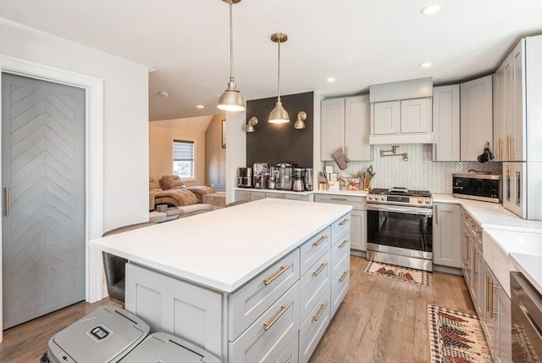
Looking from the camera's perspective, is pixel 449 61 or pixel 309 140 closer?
pixel 449 61

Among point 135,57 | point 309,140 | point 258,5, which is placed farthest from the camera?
point 309,140

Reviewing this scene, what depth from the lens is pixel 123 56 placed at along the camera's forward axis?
2.74 m

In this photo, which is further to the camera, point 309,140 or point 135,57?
point 309,140

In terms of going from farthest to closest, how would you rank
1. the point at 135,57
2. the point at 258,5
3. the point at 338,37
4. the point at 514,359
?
the point at 135,57
the point at 338,37
the point at 258,5
the point at 514,359

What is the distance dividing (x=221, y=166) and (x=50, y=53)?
8.11 m

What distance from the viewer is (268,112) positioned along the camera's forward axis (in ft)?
15.4

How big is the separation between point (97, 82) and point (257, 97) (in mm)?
2595

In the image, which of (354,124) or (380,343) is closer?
(380,343)

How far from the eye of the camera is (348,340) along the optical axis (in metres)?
2.06

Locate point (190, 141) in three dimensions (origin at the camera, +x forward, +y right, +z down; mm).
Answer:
(10180, -3093, -1538)

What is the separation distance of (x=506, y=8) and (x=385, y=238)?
2.63 metres

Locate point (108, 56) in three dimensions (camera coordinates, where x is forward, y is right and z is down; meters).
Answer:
(2.67, -1.63, -1.25)

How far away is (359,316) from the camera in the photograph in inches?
93.9

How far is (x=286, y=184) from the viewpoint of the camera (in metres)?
4.38

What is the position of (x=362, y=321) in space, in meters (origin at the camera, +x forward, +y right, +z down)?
(2.32, 0.79, 1.21)

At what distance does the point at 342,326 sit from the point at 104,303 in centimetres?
228

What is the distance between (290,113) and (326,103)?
0.61m

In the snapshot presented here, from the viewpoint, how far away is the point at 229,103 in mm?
1896

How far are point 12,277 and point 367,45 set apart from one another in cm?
367

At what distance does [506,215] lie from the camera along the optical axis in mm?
2400

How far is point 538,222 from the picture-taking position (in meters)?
2.10

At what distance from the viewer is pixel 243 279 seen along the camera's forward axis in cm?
103
